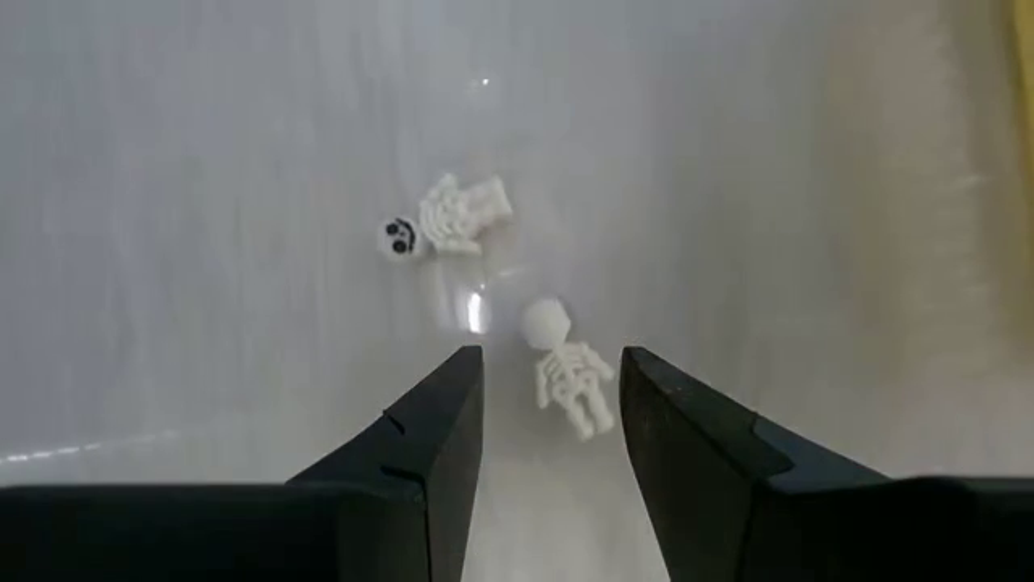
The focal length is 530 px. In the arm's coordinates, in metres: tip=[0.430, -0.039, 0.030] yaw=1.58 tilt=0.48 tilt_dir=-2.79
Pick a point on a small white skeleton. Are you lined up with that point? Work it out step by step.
Small white skeleton: at (572, 371)
Spot straight below the gripper: (571, 371)
Gap right in the picture ≈ 0.000 m
Gap up in the picture ≈ 0.000 m
Picture right, in the arm's axes = (cos(yaw), sin(yaw)) = (cos(1.58), sin(1.58)) = (-0.009, 1.000)
Picture up, in the arm's axes = (-sin(yaw), cos(yaw)) = (-1.000, -0.009)
Move = gap right × picture right + gap up × picture up = 0.000 × (-0.009, 1.000) + 0.000 × (-1.000, -0.009) = (0.000, 0.000) m
Goal = tip + move = (0.430, -0.039) + (0.000, 0.000) = (0.430, -0.039) m
Length of the move = √(0.000² + 0.000²) = 0.000 m
Lined up (within 0.02 m)? 0.000 < 0.02, so yes
